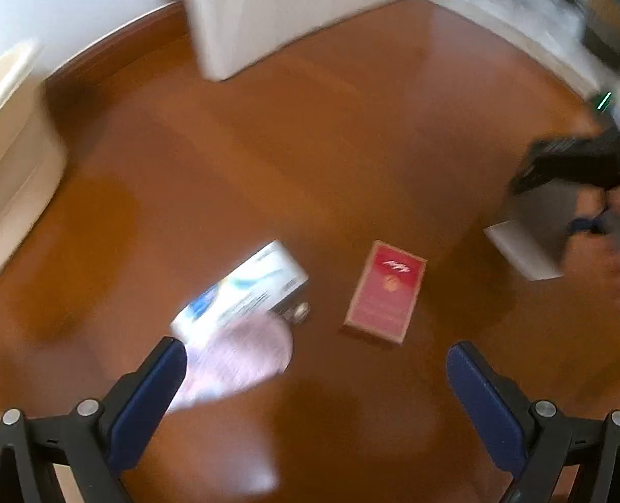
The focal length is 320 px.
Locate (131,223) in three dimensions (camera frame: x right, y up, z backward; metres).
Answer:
(-0.220, 0.034, -0.339)

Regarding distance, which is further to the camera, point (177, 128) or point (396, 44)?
point (396, 44)

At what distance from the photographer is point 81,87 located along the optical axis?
0.45 meters

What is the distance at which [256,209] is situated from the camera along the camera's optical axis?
355 mm

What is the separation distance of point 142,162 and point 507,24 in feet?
4.37

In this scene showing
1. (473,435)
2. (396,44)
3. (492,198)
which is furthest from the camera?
(396,44)

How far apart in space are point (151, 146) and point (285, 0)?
0.35 meters

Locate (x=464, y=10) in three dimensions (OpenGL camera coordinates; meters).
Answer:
(0.555, 0.878, -0.779)

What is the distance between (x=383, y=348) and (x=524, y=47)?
109.2 cm

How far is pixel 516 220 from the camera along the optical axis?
258 millimetres

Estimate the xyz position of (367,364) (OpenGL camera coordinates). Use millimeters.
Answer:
(56, -109, -286)

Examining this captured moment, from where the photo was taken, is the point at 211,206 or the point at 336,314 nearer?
the point at 336,314

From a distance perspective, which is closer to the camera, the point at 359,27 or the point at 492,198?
the point at 492,198

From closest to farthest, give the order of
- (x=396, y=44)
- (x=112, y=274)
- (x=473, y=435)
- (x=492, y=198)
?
(x=473, y=435), (x=112, y=274), (x=492, y=198), (x=396, y=44)

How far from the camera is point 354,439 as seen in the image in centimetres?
25.3

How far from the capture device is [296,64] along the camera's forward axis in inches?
19.57

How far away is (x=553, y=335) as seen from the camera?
0.992 ft

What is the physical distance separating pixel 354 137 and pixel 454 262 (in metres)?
0.22

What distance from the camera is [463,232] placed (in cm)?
35.7

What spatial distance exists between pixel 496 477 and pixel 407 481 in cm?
11.1

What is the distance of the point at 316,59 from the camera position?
50.8cm

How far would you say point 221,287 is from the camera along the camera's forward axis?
0.29m

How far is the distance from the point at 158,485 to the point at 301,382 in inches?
7.40
